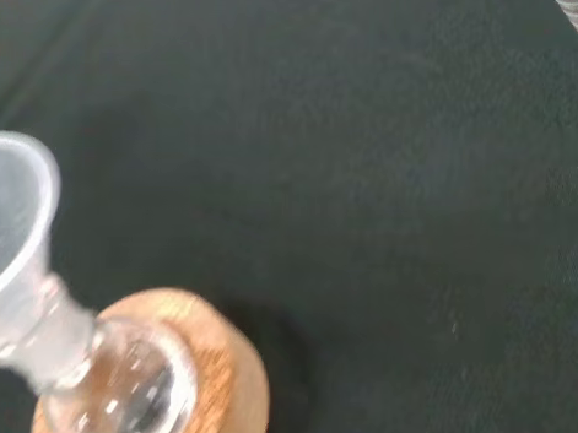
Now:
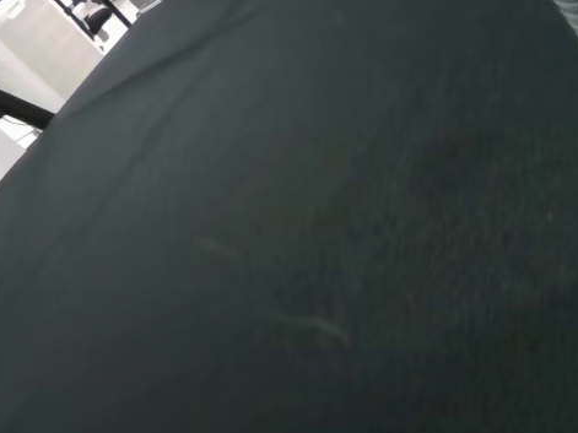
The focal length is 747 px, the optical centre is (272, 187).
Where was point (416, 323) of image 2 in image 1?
[491, 70]
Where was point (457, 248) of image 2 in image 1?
[523, 28]
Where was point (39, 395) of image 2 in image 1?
[156, 77]
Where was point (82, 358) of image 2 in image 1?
[193, 56]
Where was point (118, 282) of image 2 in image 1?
[213, 2]
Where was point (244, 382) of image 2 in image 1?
[356, 90]
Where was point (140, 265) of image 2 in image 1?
out of view
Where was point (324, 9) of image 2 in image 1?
out of view
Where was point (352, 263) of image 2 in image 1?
[441, 25]
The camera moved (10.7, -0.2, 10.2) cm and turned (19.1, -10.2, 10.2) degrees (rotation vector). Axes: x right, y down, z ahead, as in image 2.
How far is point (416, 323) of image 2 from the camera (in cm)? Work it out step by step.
Same point in image 1: (491, 70)
Lens distortion: small
Corrected for the turn = (491, 70) rotated by (-19.1, 10.2, -10.2) degrees = (640, 269)
Parallax in x = 640 − 416 = 224 px
Pixels from centre = 640 − 272 = 368 px
Depth = (focal length × move right − pixels from centre × move ahead) ÷ parallax = (747 × 10.7 − 368 × 10.2) ÷ 224 = (7992.9 − 3753.6) ÷ 224 = 4239.3 ÷ 224 = 18.9 cm
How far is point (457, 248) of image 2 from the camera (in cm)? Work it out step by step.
Same point in image 1: (523, 28)
Lens distortion: small
Corrected for the turn = (523, 28) rotated by (-19.1, 10.2, -10.2) degrees = (661, 220)
Parallax in x = 661 − 457 = 204 px
Pixels from centre = 661 − 272 = 389 px
Depth = (focal length × move right − pixels from centre × move ahead) ÷ parallax = (747 × 10.7 − 389 × 10.2) ÷ 204 = (7992.9 − 3967.8) ÷ 204 = 4025.1 ÷ 204 = 19.7 cm
